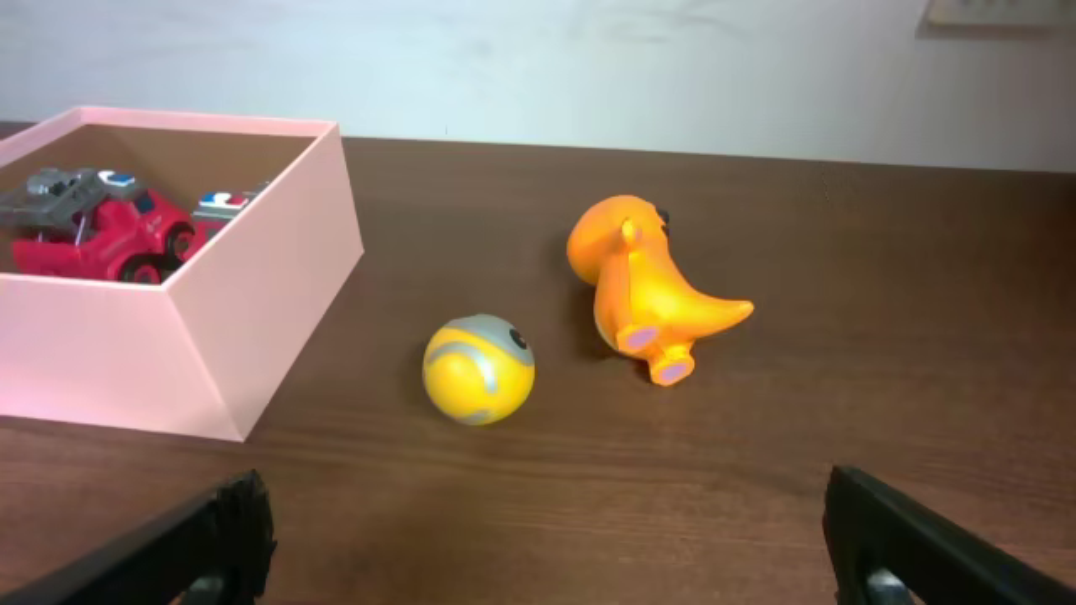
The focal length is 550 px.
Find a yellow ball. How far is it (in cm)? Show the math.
Pixel: (479, 358)
Edges: (424, 369), (533, 369)
Size in the image = 533 - 424 = 109 px
Actual size ≈ 5.4 cm
Distance from the camera = focal length × actual size / size in the image = 550 × 5.4 / 109 = 27.2 cm
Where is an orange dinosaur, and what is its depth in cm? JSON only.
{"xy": [656, 313], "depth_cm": 29.1}
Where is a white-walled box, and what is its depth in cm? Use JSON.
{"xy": [162, 358], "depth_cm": 24.7}
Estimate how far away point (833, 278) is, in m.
0.414
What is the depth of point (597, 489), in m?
0.267
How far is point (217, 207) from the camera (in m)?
0.351
